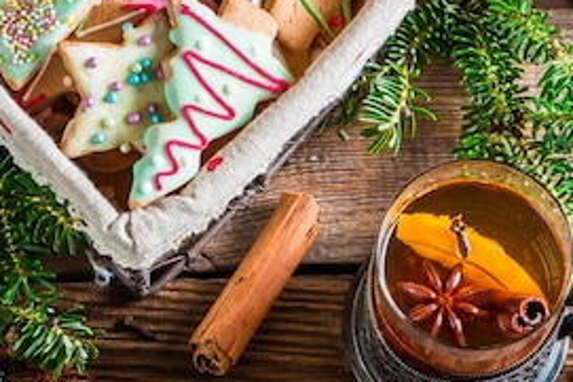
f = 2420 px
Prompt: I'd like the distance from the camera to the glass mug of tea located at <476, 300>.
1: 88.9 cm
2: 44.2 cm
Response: 1

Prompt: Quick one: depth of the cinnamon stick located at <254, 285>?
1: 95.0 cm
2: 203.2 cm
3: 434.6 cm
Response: 1

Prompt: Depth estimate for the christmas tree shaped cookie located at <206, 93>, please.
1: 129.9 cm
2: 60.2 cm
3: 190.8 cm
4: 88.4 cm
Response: 4

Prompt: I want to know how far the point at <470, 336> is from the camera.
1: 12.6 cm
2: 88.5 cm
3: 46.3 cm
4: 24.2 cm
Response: 2

